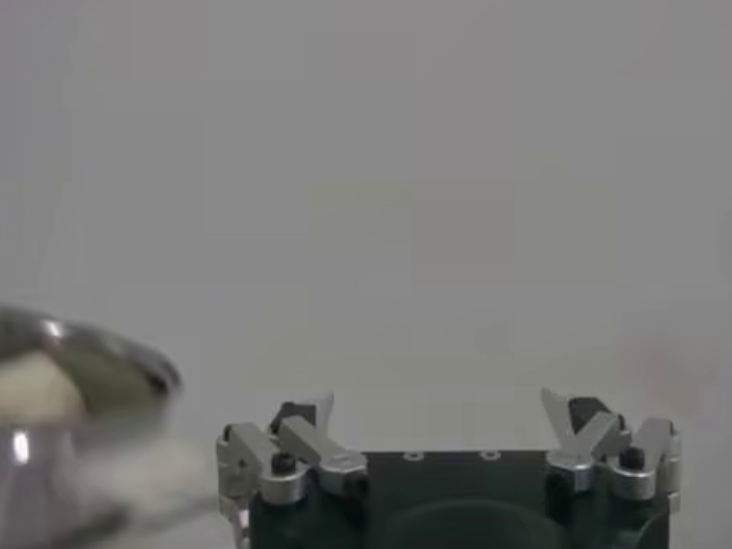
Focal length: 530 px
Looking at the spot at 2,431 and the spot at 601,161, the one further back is the spot at 601,161.
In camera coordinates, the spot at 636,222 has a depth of 59.1 centimeters.
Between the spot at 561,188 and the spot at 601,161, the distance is 5.7 centimeters.
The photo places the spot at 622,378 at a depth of 57.7 centimeters.
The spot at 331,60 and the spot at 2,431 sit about 53.9 centimeters from each other.
